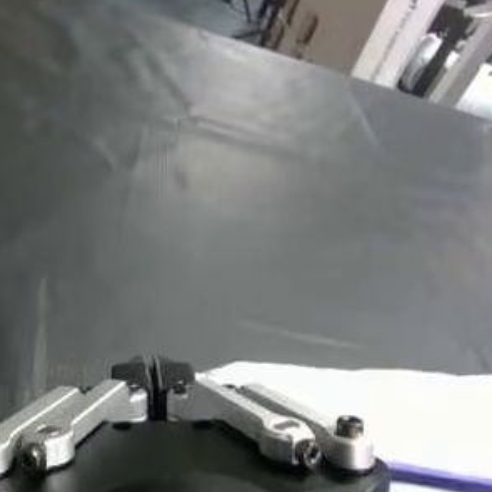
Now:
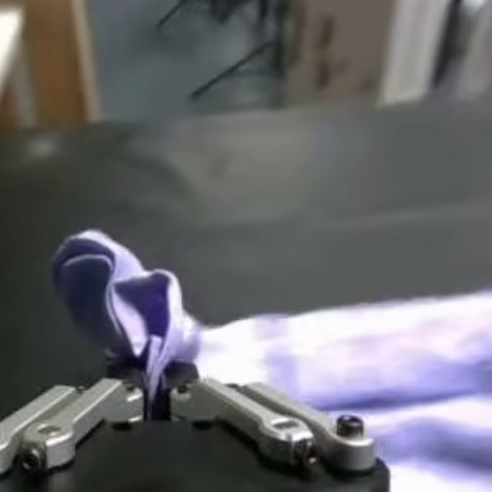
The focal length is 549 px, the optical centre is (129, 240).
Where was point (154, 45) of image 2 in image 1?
out of view
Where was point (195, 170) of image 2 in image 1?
[92, 44]
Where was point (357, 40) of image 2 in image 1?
[331, 47]
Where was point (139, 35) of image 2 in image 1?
out of view
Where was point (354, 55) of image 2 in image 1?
[324, 61]
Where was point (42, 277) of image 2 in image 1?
out of view
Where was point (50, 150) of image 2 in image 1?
out of view
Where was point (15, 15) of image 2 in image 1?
out of view
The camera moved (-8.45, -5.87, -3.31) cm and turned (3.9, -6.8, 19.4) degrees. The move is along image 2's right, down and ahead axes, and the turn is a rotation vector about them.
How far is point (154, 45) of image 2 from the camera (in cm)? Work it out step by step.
Same point in image 1: out of view, so can't triangulate
Depth by eye ≈ 300.9 cm
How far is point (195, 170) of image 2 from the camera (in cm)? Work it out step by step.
Same point in image 1: (92, 44)
Lens distortion: small
Corrected for the turn = (92, 44) rotated by (-3.9, 6.8, -19.4) degrees = (101, 98)
Disparity in x = 101 − 195 = -94 px
Pixels from centre = 101 − 129 = -28 px
Depth = (focal length × move right − pixels from centre × move ahead) / disparity = (549 × (-8.45) − (-28) × (-3.31)) / (-94) = (-4639.05 − 92.68) / (-94) = -4731.73 / (-94) = 50.3 cm
